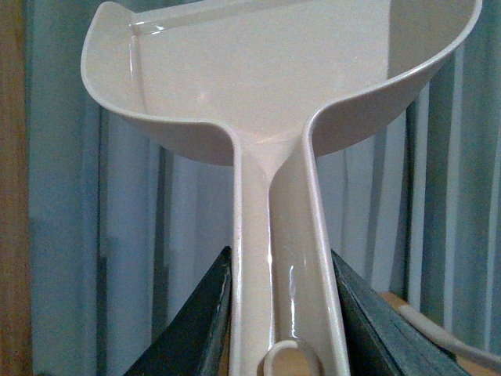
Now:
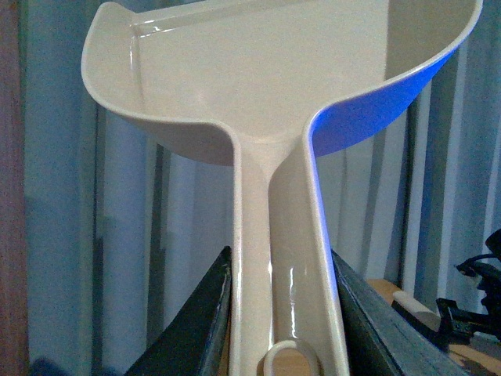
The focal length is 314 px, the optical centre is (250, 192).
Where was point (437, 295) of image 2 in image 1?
[444, 308]
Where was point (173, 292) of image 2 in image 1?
[177, 310]
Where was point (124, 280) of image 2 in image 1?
[128, 299]
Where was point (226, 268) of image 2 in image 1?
on the gripper
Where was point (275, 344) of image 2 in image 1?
moved
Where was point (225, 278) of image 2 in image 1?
on the gripper
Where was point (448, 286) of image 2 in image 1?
[454, 298]
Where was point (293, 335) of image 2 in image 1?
moved
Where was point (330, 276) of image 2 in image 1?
on the gripper
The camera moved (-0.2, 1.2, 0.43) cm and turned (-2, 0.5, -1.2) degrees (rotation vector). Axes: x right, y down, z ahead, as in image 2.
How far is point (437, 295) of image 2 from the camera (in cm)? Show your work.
Match in image 1: (444, 308)
Lens distortion: small
Corrected for the turn = (444, 308) rotated by (2, -0.5, 1.2) degrees = (436, 299)
Disparity in y = 299 - 295 = 4 px, too small to triangulate
Depth by eye ≈ 78.9 cm
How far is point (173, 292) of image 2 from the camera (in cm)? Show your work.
Match in image 1: (177, 310)
Lens distortion: small
Corrected for the turn = (177, 310) rotated by (2, -0.5, 1.2) degrees = (173, 296)
Disparity in y = 296 - 292 = 4 px, too small to triangulate
Depth by eye ≈ 68.8 cm
